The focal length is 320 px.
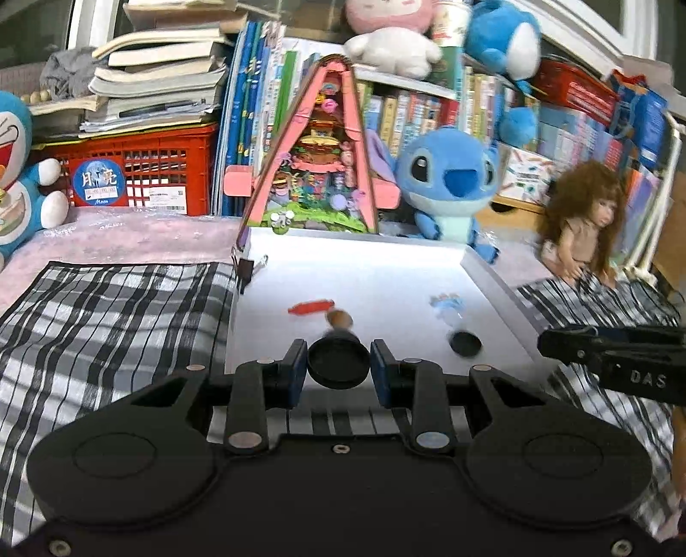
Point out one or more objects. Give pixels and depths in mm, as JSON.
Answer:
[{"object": "round black cap", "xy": [338, 363], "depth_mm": 152}, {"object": "box", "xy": [492, 274], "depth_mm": 371}]

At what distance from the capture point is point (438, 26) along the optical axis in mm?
423

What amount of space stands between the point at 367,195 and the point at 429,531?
0.359 m

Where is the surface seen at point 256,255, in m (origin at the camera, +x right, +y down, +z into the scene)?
(-0.095, -0.017, 0.353)

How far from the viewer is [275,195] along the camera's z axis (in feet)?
1.227

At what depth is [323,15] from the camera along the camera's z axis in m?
0.545

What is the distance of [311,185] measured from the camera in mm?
370

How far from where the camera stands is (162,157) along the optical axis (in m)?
0.373

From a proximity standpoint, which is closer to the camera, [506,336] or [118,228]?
[506,336]

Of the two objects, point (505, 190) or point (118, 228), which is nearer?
point (118, 228)

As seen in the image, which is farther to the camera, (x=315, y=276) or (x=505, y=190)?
(x=505, y=190)

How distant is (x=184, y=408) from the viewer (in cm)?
6.7

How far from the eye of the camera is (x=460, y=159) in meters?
0.360

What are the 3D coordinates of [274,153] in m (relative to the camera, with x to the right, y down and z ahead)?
(-0.072, -0.125, 0.322)

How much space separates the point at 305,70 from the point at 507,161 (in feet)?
1.220

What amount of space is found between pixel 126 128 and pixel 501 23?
0.617m

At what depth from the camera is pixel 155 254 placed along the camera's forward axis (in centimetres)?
33.2

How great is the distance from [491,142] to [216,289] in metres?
0.529
